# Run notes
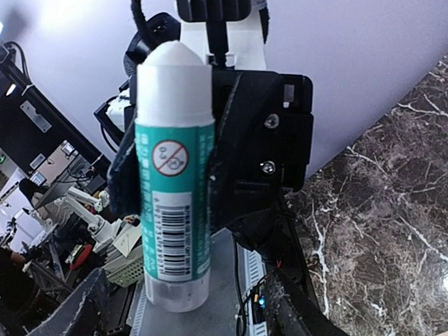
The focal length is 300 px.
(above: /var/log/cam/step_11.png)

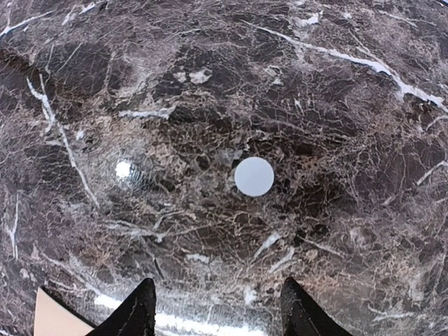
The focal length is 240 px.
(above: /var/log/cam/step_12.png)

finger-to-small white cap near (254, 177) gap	3in
